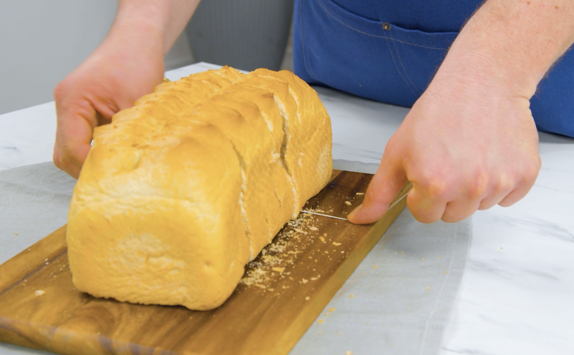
- How far away does the loaf of white bread sit from the point where this was shot? Answer in cm. Reply in plain English.
- Along the camera's viewing axis, the loaf of white bread is 63.3 cm out.
